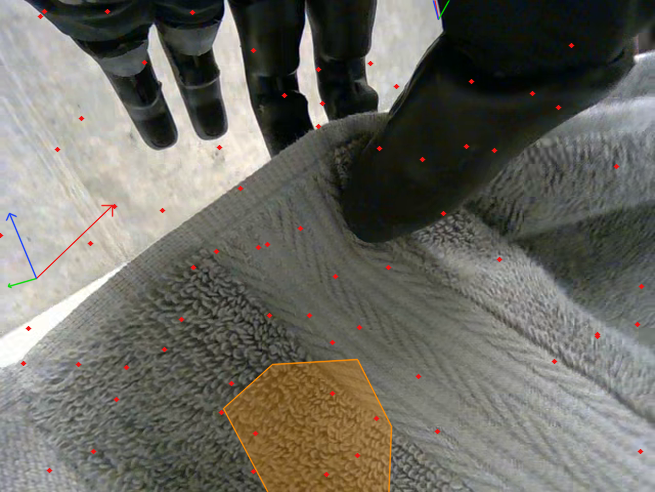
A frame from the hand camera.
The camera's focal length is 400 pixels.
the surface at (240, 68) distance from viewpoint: 68.1 cm.
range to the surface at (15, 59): 47.1 cm.
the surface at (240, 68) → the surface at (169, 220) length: 28.9 cm.
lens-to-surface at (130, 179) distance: 56.9 cm.
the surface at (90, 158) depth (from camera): 53.2 cm.
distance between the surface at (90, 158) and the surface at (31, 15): 17.2 cm.
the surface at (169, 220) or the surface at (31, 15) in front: The surface at (31, 15).
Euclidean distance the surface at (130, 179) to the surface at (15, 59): 18.1 cm.
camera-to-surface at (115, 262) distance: 56.2 cm.
